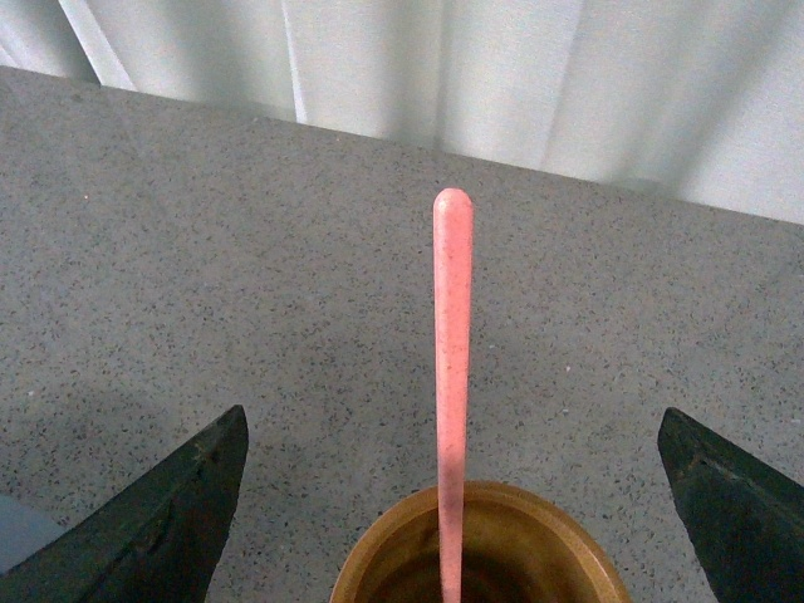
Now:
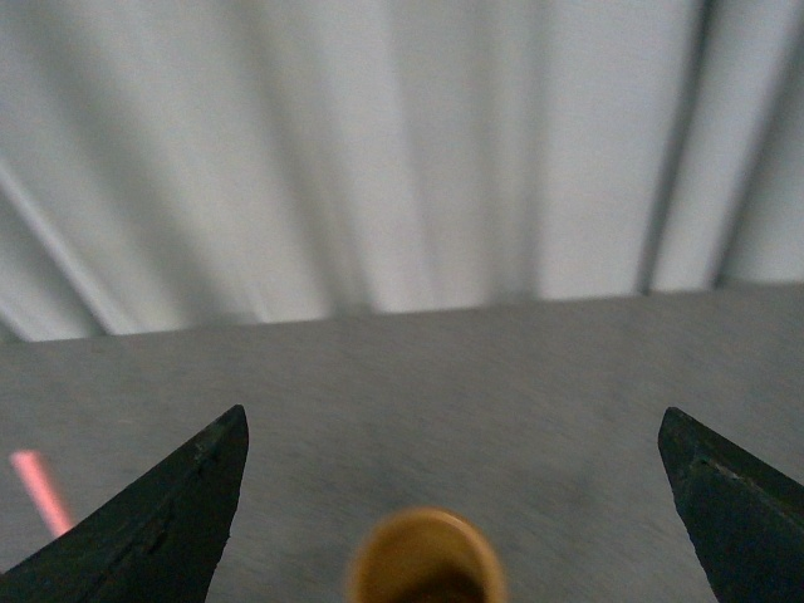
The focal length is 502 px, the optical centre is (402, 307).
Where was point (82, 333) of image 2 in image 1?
[61, 72]
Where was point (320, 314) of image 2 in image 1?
[376, 132]
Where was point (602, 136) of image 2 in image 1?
out of view
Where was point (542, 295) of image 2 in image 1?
[687, 193]
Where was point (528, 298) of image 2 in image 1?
[663, 190]
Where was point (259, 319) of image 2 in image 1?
[292, 115]
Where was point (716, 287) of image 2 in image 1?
out of view
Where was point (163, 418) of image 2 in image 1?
[137, 207]
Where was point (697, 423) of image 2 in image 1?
on the gripper
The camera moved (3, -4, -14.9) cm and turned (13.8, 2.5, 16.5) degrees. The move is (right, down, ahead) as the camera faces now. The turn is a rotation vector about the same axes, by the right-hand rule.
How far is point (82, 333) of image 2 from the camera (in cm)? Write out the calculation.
In image 1: (61, 72)
Lens distortion: small
Without the rotation = (61, 72) rotated by (-13.8, -2.5, -16.5) degrees = (14, 304)
Shift in x = 14 − 82 = -68 px
Pixels from centre = 14 − 402 = -388 px
Depth = (focal length × move right − pixels from centre × move ahead) ÷ shift = (502 × 3 − (-388) × (-14.9)) ÷ (-68) = (1506 − 5781.2) ÷ (-68) = -4275.2 ÷ (-68) = 62.9 cm
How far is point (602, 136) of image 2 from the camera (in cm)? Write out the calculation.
In image 1: out of view, so can't triangulate
Depth by eye ≈ 43.7 cm
